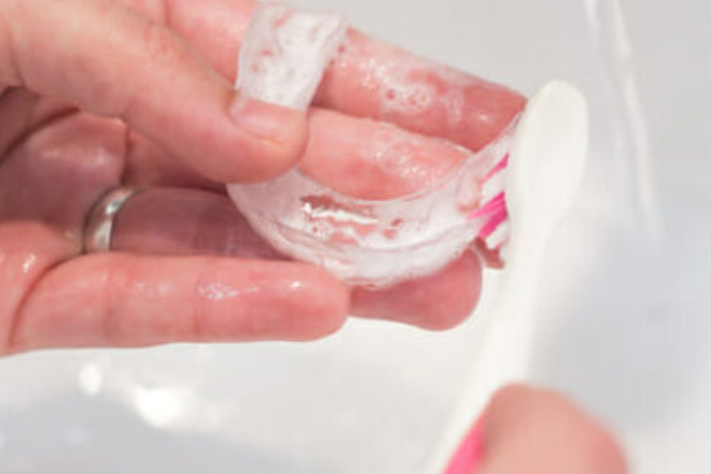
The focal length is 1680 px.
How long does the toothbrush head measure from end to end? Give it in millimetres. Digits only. 29
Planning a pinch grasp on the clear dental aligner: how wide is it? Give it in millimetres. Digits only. 62
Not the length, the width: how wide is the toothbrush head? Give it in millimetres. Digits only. 14
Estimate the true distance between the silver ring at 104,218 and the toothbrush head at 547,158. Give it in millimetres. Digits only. 99
